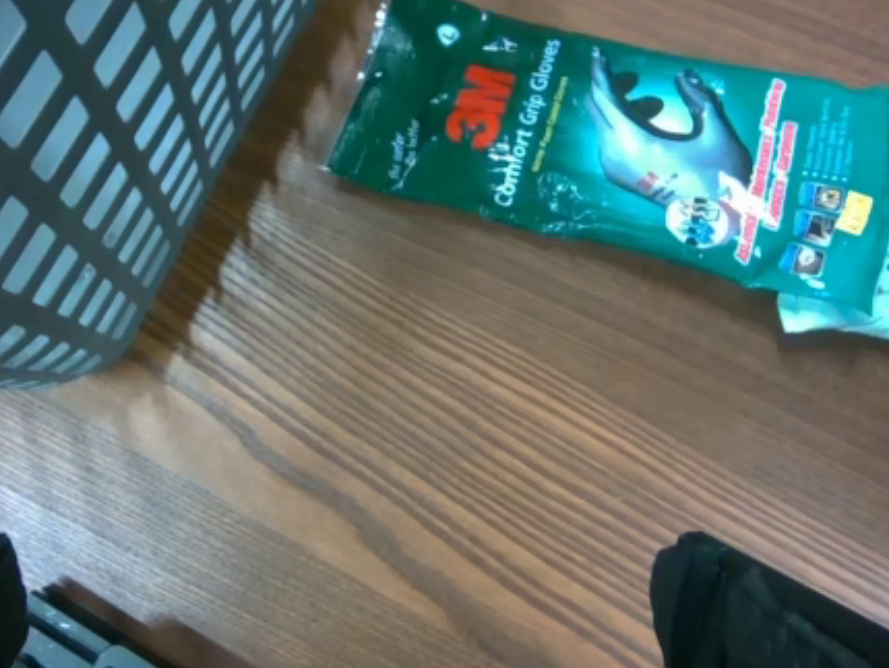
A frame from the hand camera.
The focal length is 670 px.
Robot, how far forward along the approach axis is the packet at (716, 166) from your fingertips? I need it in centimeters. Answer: Around 30.4 centimeters.
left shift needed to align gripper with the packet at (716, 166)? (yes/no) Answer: No.
